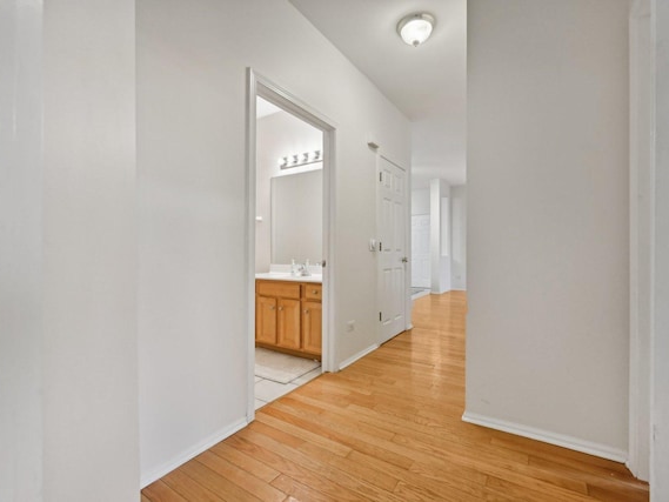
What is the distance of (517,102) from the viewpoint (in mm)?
1787

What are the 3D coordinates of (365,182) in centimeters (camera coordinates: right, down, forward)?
(29, -66, 311)

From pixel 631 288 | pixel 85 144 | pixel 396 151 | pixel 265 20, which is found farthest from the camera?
pixel 396 151

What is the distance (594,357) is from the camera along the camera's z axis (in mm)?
1617

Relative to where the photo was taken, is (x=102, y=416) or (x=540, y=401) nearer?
(x=102, y=416)

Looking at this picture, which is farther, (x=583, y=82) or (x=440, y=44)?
(x=440, y=44)

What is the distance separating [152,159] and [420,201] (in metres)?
7.55

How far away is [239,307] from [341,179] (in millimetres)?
1439

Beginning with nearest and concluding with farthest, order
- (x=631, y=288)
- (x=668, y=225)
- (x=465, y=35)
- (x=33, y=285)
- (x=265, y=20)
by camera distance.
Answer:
(x=668, y=225), (x=33, y=285), (x=631, y=288), (x=265, y=20), (x=465, y=35)

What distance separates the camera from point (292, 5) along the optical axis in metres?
2.21

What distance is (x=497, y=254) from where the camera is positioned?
72.6 inches

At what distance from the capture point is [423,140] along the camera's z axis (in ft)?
16.5

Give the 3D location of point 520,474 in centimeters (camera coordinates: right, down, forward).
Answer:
(83, 100, 144)

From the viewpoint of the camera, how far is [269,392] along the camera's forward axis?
90.0 inches

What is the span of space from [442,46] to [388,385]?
2792 millimetres

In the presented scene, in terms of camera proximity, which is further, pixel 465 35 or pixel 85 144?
pixel 465 35

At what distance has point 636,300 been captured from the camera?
1.43 meters

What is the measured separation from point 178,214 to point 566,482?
2113 millimetres

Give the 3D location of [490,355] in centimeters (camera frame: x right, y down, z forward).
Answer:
(90, 60, 185)

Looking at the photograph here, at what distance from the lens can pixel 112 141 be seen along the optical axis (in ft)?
2.87

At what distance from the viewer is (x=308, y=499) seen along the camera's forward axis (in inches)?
50.9

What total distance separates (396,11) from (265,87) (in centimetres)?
113

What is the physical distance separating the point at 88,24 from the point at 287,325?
2.54 m
